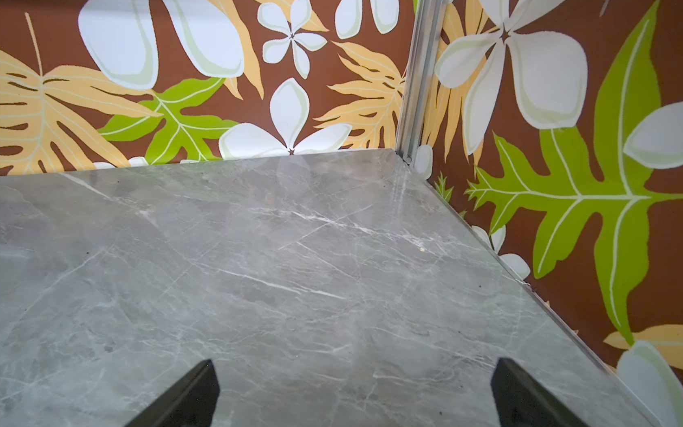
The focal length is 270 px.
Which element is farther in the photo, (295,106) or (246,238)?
(295,106)

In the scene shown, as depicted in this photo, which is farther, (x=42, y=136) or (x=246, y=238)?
(x=42, y=136)

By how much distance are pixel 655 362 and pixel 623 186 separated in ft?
0.445

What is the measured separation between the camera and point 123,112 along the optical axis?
15.96 inches

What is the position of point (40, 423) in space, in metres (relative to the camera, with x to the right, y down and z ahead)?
(-0.179, 0.117, 0.166)

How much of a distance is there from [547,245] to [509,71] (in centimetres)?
19.6

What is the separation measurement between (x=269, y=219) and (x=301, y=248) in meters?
0.063

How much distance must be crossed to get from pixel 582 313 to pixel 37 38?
67.6cm

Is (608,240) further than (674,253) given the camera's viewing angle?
Yes

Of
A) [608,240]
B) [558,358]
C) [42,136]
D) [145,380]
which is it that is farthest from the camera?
[42,136]

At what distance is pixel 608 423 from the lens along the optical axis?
17.4 centimetres

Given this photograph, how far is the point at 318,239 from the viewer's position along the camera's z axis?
0.304 metres

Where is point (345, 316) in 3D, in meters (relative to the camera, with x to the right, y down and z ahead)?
(0.004, 0.082, 0.230)

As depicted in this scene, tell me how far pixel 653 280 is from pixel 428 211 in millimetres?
207

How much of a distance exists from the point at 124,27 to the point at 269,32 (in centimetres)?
17.7

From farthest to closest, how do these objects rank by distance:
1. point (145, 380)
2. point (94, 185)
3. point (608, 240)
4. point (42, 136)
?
point (42, 136) → point (94, 185) → point (608, 240) → point (145, 380)

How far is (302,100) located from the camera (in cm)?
46.2

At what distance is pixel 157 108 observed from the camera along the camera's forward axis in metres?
0.414

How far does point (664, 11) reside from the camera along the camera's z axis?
0.627 ft

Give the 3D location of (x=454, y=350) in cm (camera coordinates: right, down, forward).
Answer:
(9.0, 10.1, 21.0)

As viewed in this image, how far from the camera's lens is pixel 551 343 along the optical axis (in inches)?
8.56

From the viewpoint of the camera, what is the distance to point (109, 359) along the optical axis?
0.646 feet

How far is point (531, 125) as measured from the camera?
0.989 feet
